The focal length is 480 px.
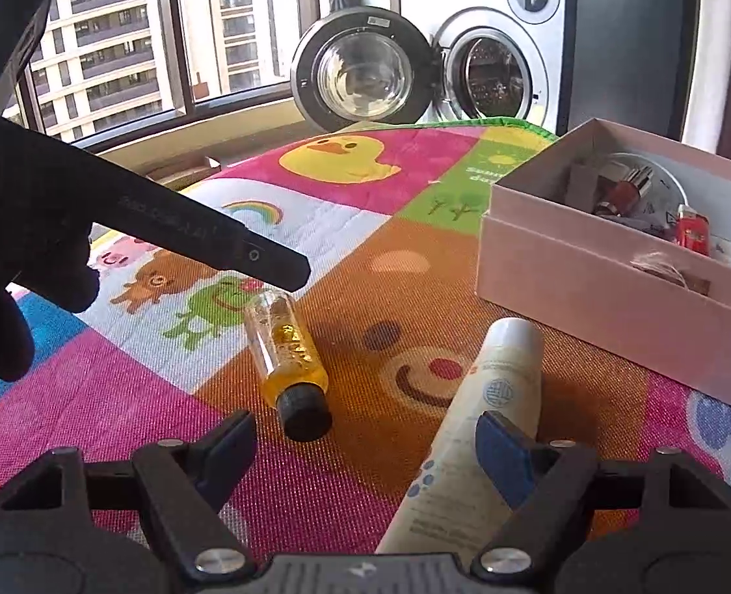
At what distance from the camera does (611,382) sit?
21.0 centimetres

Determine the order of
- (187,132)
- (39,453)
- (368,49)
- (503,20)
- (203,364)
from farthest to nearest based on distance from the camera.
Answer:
(187,132) > (368,49) > (503,20) > (203,364) > (39,453)

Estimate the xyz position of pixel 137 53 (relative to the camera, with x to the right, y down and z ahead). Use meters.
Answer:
(-1.041, -1.120, 1.837)

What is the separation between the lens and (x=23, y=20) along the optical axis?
0.364 feet

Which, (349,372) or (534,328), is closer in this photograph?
(534,328)

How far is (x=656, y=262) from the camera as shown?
185mm

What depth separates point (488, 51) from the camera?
144.0 centimetres

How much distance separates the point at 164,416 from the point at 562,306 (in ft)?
0.659

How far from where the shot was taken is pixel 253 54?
2.136 metres

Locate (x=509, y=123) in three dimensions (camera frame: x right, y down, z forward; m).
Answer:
(0.162, -0.196, 0.506)

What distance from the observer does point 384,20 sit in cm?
143.5

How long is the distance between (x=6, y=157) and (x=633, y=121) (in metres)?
1.326

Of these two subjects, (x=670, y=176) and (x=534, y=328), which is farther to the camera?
(x=670, y=176)

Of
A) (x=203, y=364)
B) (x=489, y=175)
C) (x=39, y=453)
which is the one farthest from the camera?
(x=489, y=175)

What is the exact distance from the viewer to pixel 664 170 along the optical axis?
12.38 inches

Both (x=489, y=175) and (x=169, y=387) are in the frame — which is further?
(x=489, y=175)

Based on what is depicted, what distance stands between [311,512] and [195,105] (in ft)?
7.235

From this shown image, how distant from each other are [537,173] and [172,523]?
27.1cm

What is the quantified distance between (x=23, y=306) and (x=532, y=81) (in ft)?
4.573

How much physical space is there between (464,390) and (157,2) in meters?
2.258

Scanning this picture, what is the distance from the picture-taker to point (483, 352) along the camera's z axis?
0.660 ft

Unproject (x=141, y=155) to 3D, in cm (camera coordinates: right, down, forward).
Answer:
(-97.0, -61.5, 188.0)

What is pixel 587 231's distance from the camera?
20.6 centimetres
